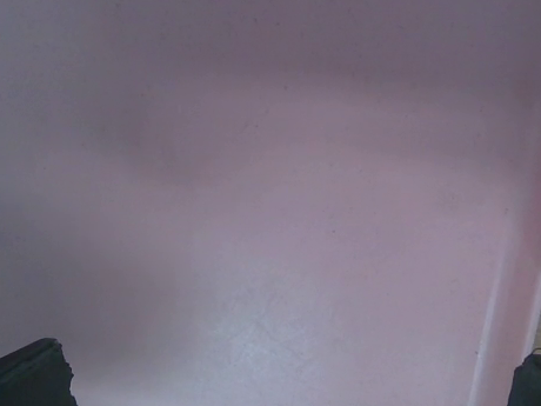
how far the point at (148, 378) from the point at (503, 7)
(in centimeters) Tell me briefly.
Roughly 15.5 cm in a straight line.
What distance is the point at (503, 7) from the camera at in centimeters? Tell me briefly.
11.3 cm, roughly.
Is the point at (11, 220) out past 6 cm from the camera? True or false?
True
How far does the point at (148, 378) lie from the point of view of this shot in centimeters? Answer in a sentence.
It's 15.9 cm away.
Give an estimate of the distance between the point at (218, 105) and the point at (139, 274). (in centimeters) Tell me briefly.
Roughly 6.0 cm in a straight line.
Camera distance of the point at (311, 108) in centimeters? Answer in a sentence.
It's 12.7 cm away.
